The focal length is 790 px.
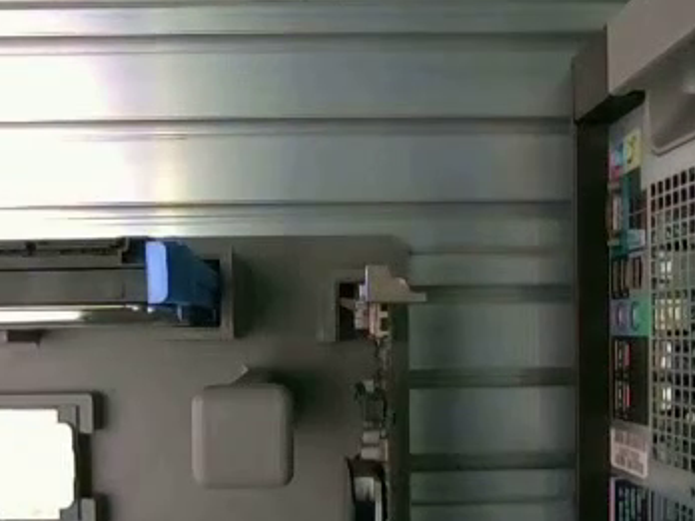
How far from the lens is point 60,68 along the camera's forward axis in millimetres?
372

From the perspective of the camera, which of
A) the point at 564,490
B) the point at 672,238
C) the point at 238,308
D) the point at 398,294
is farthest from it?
the point at 564,490

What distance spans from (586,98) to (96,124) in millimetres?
221

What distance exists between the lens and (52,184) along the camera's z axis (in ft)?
1.206

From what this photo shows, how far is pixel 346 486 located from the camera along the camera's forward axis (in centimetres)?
30.2

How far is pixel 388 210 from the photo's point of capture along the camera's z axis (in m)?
0.373

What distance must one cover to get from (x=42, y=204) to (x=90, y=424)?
10.6cm

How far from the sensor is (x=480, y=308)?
371mm

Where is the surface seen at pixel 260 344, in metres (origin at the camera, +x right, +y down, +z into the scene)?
(-0.040, 0.039, 0.359)

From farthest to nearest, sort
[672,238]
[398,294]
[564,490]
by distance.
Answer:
1. [564,490]
2. [672,238]
3. [398,294]

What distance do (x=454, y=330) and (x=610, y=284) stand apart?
7.2 cm

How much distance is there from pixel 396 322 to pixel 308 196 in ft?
0.313

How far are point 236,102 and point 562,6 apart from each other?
0.158 metres

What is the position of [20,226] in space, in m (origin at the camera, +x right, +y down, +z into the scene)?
(-0.153, -0.016, 0.365)

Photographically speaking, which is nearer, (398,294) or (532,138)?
(398,294)

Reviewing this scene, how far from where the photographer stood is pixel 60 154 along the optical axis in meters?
0.369

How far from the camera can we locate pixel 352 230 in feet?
1.220

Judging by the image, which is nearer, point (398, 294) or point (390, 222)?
point (398, 294)

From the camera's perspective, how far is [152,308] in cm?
21.6

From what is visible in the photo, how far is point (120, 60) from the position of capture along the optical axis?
1.226ft

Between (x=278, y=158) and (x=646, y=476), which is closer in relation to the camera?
(x=646, y=476)

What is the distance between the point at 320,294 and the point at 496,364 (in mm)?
89

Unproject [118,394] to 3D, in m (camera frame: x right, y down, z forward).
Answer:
(-0.105, 0.061, 0.352)
